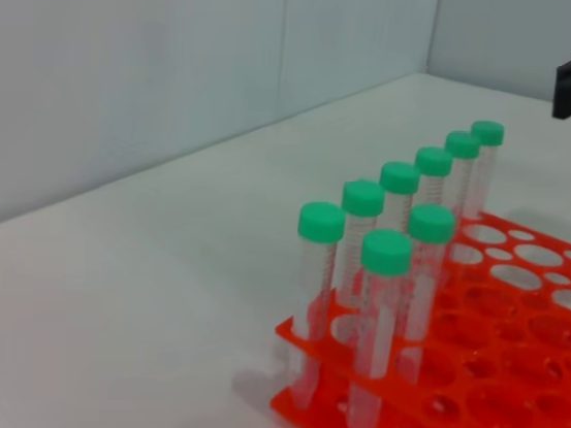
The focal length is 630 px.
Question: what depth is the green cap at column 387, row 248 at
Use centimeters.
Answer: approx. 25.7 centimetres

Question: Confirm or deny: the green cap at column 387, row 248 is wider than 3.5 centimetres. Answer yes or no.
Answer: no

